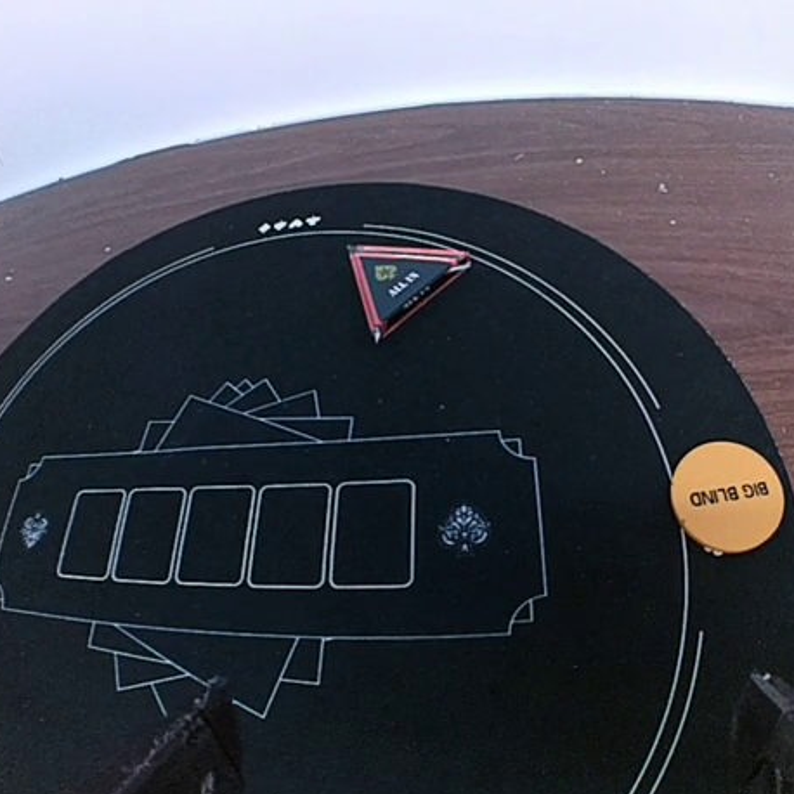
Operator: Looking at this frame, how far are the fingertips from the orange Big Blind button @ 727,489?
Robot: about 16.3 centimeters
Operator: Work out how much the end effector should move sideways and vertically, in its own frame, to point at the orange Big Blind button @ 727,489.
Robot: right: 9.6 centimeters / down: 3.1 centimeters
